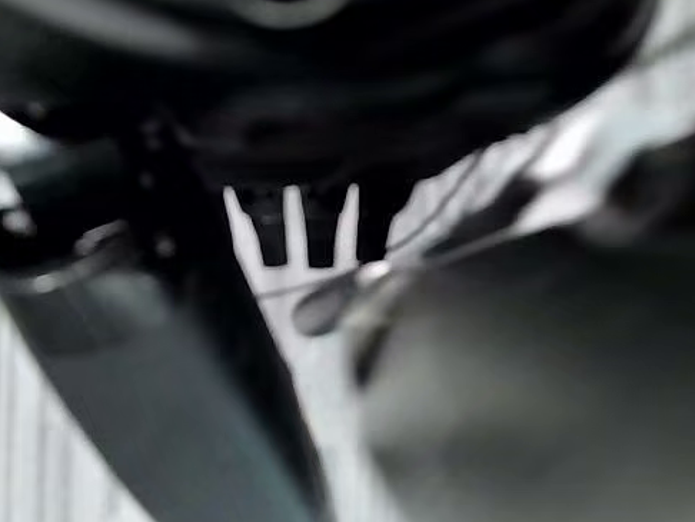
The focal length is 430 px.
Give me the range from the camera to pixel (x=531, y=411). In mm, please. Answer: 132 mm.
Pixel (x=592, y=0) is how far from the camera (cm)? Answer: 5.0 cm.
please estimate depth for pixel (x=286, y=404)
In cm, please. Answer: 7.4 cm.
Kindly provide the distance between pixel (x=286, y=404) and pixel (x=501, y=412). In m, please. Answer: 0.095 m.
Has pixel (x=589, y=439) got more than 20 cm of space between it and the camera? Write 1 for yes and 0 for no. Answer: 0
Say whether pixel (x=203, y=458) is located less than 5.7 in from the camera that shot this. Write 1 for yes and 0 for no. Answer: 1
